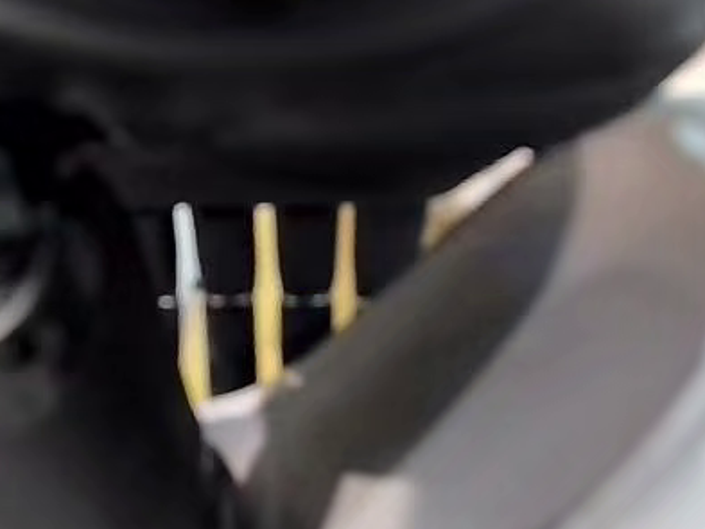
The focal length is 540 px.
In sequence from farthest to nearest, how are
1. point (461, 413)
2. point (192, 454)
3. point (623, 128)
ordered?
point (623, 128) → point (461, 413) → point (192, 454)

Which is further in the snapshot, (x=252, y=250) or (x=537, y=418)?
(x=252, y=250)

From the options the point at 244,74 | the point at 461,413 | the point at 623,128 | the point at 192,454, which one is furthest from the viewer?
the point at 623,128

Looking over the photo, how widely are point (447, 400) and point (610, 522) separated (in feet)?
0.100

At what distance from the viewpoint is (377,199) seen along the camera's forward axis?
0.251 feet

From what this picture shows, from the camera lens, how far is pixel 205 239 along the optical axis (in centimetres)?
12.6

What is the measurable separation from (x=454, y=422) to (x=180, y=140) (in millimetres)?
66

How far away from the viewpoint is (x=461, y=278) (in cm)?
11.1

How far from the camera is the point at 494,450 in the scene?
8.8 centimetres

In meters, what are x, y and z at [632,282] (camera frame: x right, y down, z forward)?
(0.049, 0.003, 0.099)

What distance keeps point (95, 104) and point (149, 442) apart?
0.039 meters

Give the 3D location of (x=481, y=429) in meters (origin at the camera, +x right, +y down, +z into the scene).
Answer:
(0.022, 0.028, 0.092)

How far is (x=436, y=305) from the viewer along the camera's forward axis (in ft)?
0.359

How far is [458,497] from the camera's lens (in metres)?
0.085

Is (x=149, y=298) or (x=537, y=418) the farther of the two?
(x=537, y=418)

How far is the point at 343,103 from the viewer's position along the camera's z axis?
5.4 centimetres

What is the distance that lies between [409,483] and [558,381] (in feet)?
0.099

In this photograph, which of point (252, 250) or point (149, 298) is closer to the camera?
point (149, 298)

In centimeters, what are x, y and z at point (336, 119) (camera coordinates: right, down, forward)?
(-0.2, -1.5, 5.6)

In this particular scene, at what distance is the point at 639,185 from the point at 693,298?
0.027m

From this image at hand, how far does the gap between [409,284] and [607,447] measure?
0.047 metres

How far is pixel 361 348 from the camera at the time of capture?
0.355 ft

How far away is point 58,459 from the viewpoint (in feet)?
0.176
